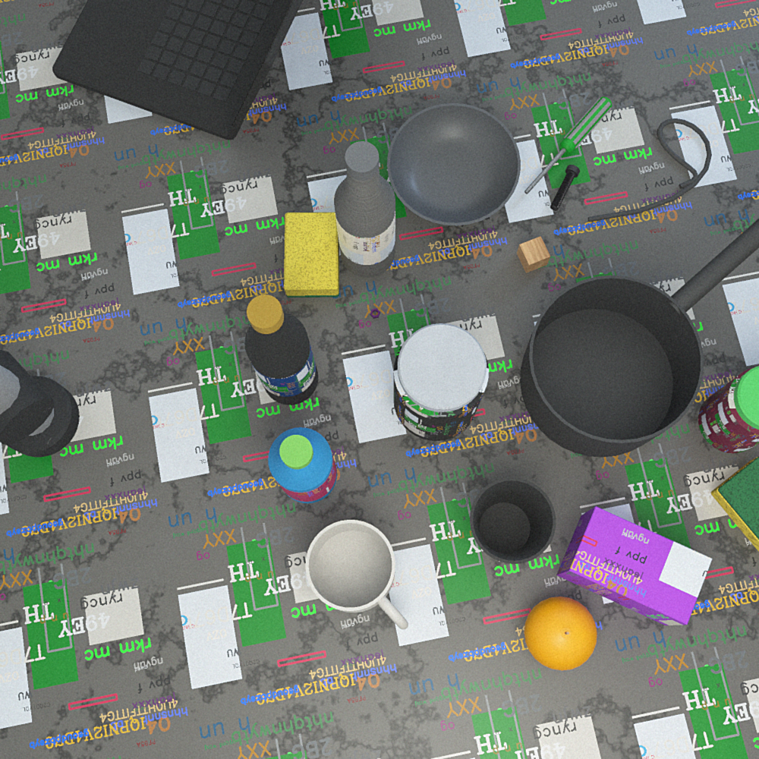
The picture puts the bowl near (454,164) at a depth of 114.0 centimeters.
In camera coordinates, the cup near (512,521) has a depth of 104.1 centimeters.
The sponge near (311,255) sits 108.8 centimeters from the camera.
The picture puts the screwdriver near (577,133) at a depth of 113.3 centimeters.
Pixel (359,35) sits 118.5 centimeters from the camera.
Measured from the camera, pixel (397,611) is 96.0 centimeters away.
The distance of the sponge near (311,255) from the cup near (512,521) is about 35.2 centimeters.
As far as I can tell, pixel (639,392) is 107.3 centimeters from the camera.
